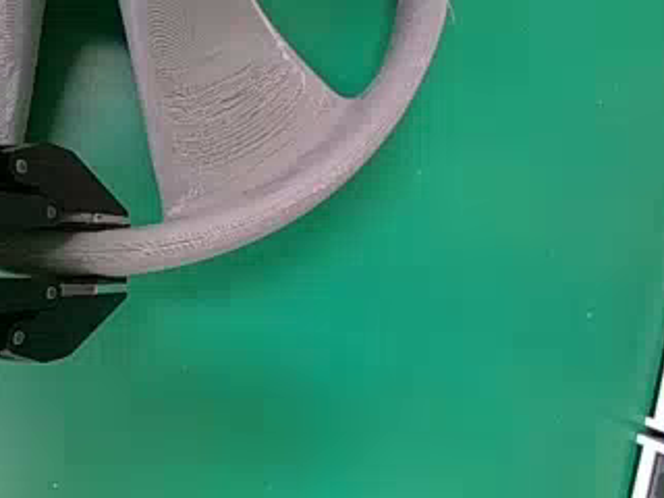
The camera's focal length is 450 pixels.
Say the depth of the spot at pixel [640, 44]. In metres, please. Around 0.356 m
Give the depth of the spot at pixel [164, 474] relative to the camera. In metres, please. Around 0.236 m
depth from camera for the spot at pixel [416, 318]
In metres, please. Around 0.285 m
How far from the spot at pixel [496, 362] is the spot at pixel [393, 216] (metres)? Around 0.128 m
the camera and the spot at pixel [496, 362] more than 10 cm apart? Yes
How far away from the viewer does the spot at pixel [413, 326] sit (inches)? Around 11.2 in
